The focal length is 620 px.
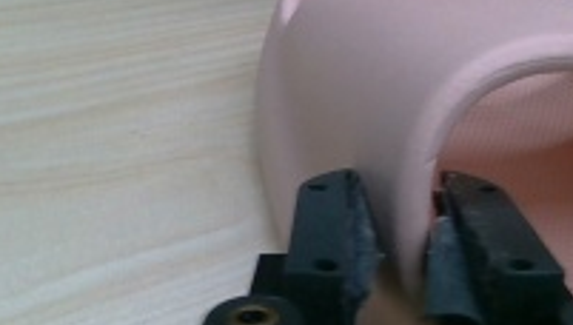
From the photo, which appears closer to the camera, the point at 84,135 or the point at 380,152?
the point at 380,152

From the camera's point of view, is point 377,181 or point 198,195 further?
point 198,195

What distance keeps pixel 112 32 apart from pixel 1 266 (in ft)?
0.33

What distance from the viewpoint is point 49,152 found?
18.4 cm

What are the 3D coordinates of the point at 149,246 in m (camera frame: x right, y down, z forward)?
(-0.035, 0.022, 0.161)

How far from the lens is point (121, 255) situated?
15.9 centimetres

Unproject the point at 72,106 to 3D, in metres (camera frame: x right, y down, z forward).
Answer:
(-0.065, -0.017, 0.199)

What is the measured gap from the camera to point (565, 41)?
0.09m

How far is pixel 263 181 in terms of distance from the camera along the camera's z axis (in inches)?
7.00

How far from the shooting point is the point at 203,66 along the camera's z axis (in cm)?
21.5

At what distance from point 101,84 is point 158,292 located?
0.08 metres

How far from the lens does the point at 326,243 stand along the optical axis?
0.08 meters

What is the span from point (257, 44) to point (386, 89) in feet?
0.41

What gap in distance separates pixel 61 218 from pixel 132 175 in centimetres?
2.2

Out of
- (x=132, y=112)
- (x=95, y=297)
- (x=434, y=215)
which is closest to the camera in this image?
(x=434, y=215)

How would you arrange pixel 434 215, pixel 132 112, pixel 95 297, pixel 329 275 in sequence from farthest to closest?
pixel 132 112
pixel 95 297
pixel 434 215
pixel 329 275

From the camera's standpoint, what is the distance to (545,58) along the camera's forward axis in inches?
3.67

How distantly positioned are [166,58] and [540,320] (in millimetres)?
172

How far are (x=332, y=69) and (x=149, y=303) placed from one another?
0.07 m

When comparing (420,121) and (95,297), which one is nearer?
(420,121)

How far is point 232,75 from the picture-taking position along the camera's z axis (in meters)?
0.21

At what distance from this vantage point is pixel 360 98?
0.391 ft

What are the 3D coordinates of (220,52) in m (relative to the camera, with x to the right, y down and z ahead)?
(-0.022, -0.038, 0.222)
